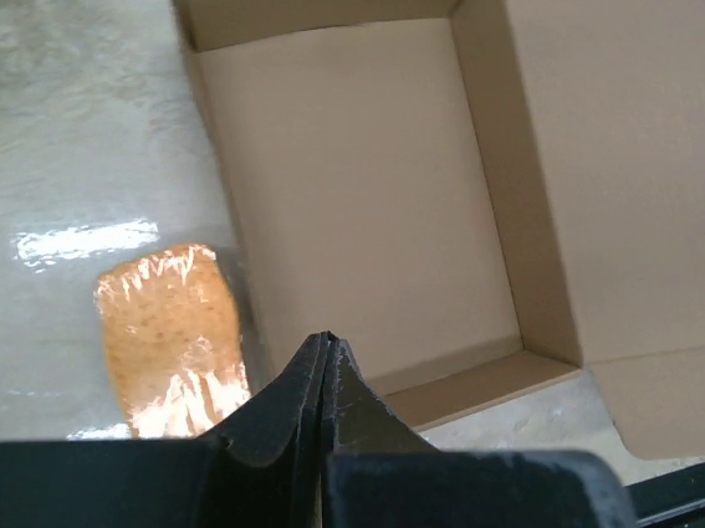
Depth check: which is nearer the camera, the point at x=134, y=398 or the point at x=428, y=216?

The point at x=134, y=398

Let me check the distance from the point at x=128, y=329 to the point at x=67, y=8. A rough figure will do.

201 mm

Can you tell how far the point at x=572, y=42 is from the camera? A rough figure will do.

278 mm

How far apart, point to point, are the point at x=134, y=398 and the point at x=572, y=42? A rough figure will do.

325 mm

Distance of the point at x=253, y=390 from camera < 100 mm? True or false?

False

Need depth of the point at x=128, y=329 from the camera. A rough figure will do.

274 mm

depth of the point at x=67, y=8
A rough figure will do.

295 mm

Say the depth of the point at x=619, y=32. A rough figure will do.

271 mm

